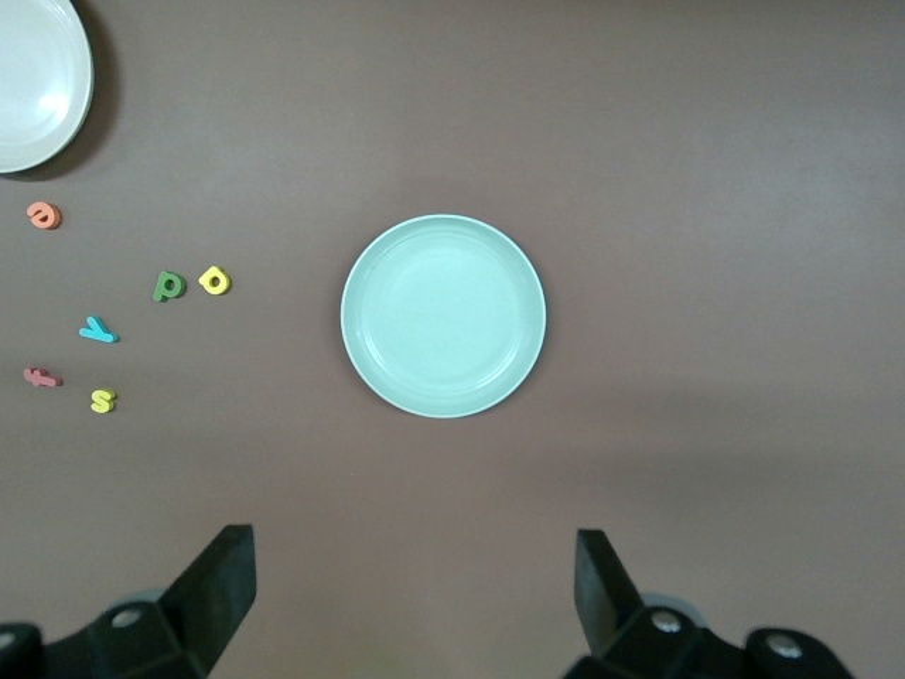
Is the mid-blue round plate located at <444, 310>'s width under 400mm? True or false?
True
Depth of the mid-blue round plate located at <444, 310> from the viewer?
~55.1cm
